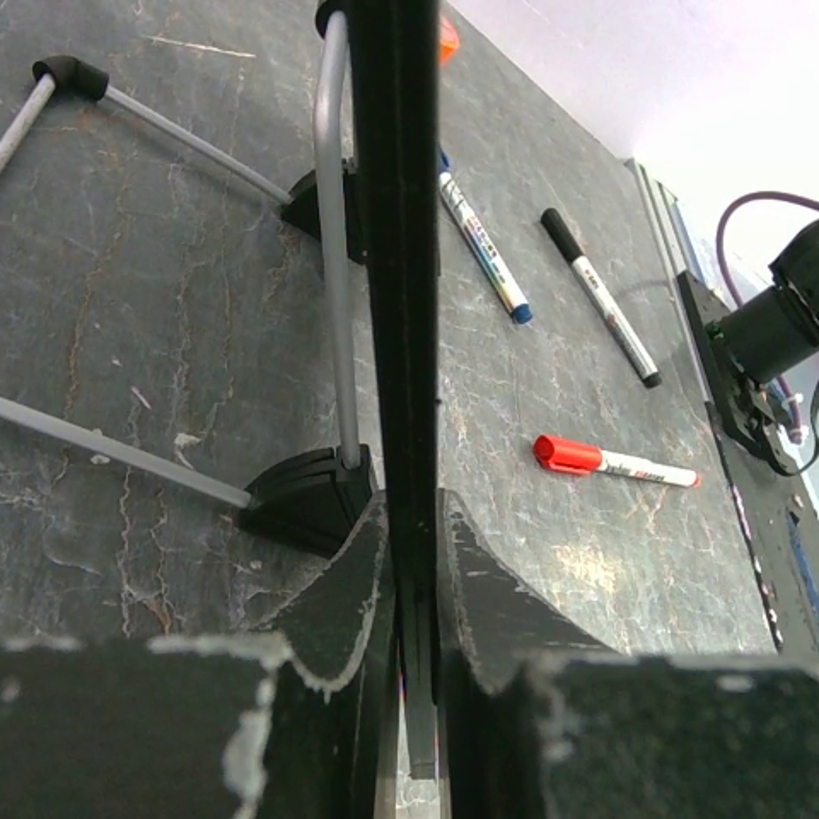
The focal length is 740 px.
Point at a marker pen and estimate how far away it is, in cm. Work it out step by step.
Position in the image: (621, 331)
Edges: (546, 212), (656, 385)
Apparent span = √((656 − 546)² + (385 − 212)²) = 205 px
Physical span ≈ 13.9 cm
Depth = focal length × physical span ÷ apparent span = 740 × 13.9 ÷ 205 = 50.2 cm
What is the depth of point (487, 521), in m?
0.289
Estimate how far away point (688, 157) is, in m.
0.806
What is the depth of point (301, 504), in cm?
21.1
